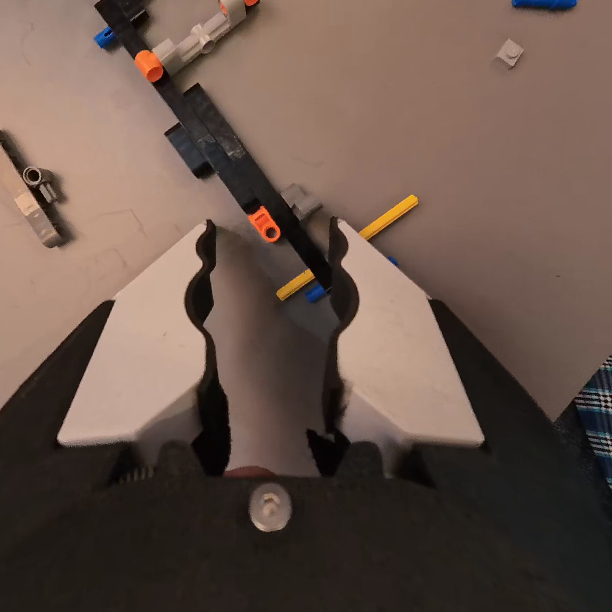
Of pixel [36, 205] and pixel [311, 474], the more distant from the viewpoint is pixel [311, 474].
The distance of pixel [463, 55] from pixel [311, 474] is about 19.6 cm.
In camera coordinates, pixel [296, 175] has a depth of 14.7 cm.
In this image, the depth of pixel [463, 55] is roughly 14.4 cm.
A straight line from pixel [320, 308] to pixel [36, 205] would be 12.7 cm long.
